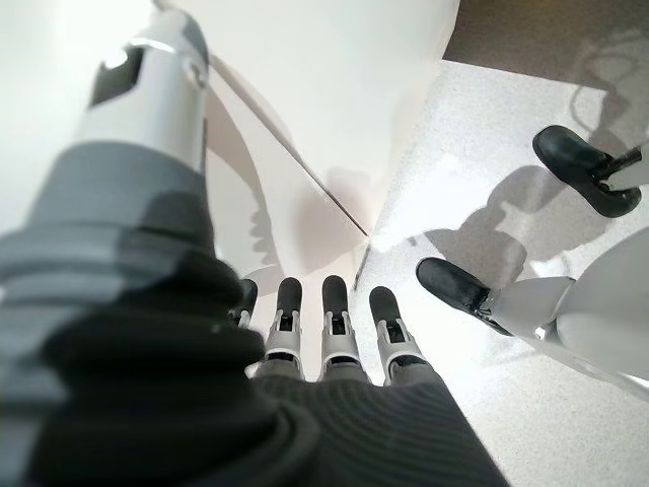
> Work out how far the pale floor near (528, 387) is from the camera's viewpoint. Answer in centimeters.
It's 51.6 cm away.
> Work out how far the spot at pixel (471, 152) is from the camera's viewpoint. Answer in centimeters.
It's 58.0 cm away.
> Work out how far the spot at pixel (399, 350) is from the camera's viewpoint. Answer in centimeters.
It's 9.7 cm away.
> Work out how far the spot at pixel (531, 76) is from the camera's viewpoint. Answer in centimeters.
It's 57.5 cm away.
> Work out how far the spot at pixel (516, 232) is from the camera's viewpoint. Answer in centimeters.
It's 54.8 cm away.
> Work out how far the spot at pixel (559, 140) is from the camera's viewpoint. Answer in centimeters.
It's 52.5 cm away.
